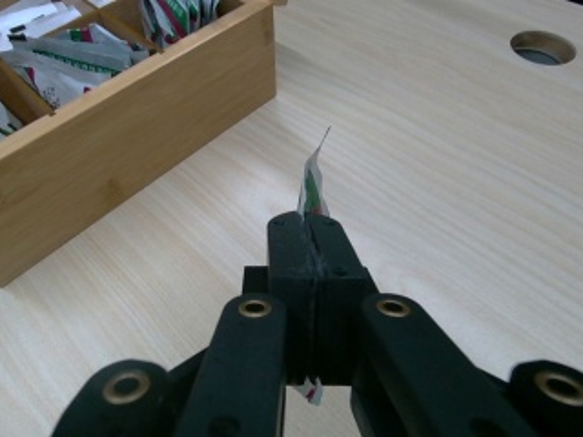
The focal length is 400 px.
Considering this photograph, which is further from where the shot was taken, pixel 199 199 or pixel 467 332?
pixel 199 199

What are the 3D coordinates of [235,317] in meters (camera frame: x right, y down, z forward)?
(-0.010, 0.017, 0.068)

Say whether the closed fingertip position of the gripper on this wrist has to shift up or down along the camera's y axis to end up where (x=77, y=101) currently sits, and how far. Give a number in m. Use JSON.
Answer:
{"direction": "up", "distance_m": 0.068}

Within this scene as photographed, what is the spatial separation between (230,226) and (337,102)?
136mm

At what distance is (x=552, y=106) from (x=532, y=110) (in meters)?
0.016

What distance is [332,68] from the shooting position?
33.3 cm

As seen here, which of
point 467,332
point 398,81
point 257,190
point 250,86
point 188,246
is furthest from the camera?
point 398,81

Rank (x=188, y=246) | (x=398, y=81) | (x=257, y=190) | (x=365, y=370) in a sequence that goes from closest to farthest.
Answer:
(x=365, y=370), (x=188, y=246), (x=257, y=190), (x=398, y=81)

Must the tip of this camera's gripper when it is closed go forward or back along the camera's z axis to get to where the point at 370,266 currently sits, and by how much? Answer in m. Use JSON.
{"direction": "forward", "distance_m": 0.118}

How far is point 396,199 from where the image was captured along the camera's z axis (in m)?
0.258

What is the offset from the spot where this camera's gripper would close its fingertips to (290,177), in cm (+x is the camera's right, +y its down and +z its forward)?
(-0.2, -3.4, 15.4)

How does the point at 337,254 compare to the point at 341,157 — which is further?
the point at 341,157

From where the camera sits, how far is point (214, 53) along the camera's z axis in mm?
238

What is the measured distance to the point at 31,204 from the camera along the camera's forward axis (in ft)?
0.664

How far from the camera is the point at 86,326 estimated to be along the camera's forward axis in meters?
0.207

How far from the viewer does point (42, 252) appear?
0.226m

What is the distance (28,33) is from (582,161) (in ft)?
1.211

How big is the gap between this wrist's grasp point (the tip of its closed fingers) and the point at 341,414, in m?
0.116

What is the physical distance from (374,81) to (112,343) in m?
0.268

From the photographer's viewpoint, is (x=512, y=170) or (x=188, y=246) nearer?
(x=188, y=246)

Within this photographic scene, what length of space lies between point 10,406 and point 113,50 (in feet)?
0.645

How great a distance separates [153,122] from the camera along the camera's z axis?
234 mm

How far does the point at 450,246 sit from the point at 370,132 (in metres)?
0.102

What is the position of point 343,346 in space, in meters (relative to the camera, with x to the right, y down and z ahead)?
(0.011, 0.026, 0.082)

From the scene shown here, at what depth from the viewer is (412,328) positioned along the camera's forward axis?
6.6 centimetres

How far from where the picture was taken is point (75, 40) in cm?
23.7

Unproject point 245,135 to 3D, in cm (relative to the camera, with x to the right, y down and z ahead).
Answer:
(-3.4, -6.1, 28.8)
